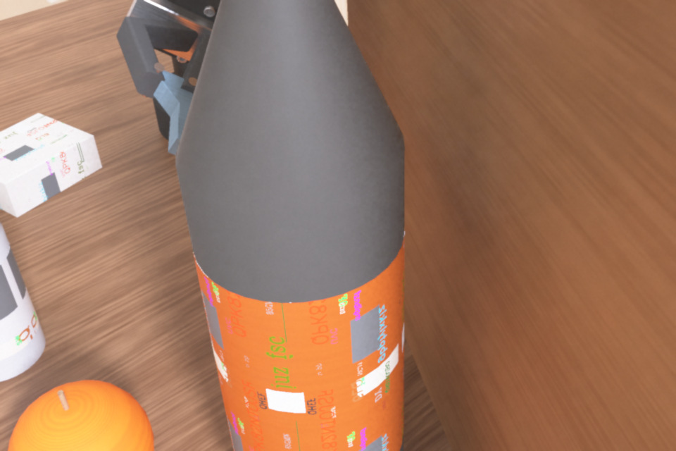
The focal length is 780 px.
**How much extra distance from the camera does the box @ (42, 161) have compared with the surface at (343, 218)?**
about 325 millimeters

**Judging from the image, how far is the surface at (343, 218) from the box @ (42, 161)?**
about 392 millimeters

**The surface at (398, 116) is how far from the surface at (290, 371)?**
about 152 millimeters

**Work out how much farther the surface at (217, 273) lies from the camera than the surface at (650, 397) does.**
about 70 millimeters

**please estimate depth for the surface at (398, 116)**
about 372 millimeters

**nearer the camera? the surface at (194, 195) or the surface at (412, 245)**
the surface at (194, 195)

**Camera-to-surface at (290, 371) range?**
about 269 millimeters

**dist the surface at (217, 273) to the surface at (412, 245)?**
about 154 millimeters

